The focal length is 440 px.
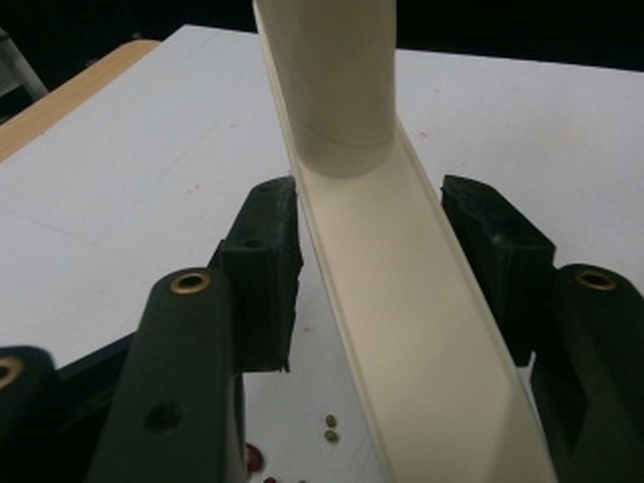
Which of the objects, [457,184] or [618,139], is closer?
[457,184]

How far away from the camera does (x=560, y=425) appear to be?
7.1 cm

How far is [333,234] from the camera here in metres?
0.096

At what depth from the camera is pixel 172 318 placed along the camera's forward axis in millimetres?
70

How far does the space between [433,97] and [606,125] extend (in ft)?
0.408

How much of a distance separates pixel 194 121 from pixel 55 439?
33.9cm

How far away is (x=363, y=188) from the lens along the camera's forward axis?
0.104m

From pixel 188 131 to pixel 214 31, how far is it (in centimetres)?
19.1

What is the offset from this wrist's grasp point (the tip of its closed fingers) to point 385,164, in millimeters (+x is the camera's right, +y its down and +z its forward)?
(5, -15, 1)

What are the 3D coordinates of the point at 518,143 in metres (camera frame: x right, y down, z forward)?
(0.134, -0.067, 0.290)

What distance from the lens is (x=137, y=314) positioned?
247 mm

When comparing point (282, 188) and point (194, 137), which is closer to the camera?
point (282, 188)

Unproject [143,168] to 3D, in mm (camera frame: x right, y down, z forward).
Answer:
(-134, -55, 337)

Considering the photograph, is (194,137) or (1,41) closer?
(194,137)

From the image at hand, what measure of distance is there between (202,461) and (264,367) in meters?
0.038

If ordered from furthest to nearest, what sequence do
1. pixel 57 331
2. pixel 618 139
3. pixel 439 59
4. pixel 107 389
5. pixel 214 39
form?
pixel 214 39 → pixel 439 59 → pixel 618 139 → pixel 57 331 → pixel 107 389

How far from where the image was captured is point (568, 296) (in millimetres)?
71

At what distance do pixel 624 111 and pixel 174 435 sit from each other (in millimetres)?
355

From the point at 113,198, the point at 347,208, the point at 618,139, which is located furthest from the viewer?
the point at 113,198

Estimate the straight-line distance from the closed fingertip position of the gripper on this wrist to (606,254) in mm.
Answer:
181

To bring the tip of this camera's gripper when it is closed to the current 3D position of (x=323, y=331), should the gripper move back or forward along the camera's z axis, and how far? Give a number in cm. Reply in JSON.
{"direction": "forward", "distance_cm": 11.3}

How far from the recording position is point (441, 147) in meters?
0.299

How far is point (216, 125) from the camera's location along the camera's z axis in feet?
1.185

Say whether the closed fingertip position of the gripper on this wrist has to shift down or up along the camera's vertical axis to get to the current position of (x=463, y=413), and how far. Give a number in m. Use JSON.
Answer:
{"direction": "down", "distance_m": 0.032}

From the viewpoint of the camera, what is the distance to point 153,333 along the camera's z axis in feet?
0.219

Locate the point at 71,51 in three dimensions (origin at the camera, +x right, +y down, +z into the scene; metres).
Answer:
(-0.896, -0.683, 1.609)

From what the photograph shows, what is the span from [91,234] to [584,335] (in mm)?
302
